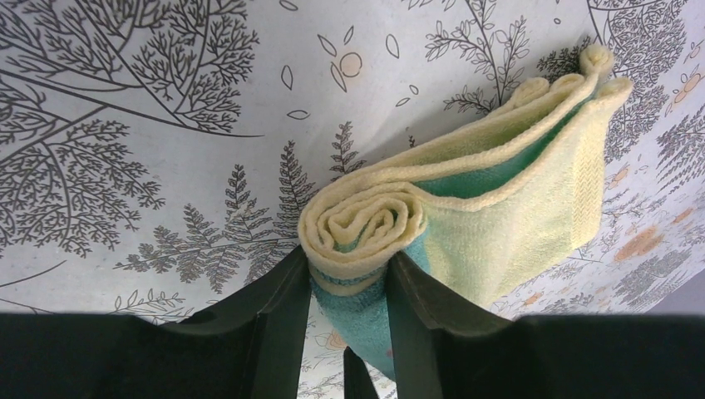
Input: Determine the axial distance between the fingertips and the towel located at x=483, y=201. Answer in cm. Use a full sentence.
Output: In the pointing direction, the distance still to close between the jaws and the towel is 0.7 cm.
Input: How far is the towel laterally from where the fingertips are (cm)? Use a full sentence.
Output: Laterally, the towel lies away from the gripper tips by 5.2 cm to the right.
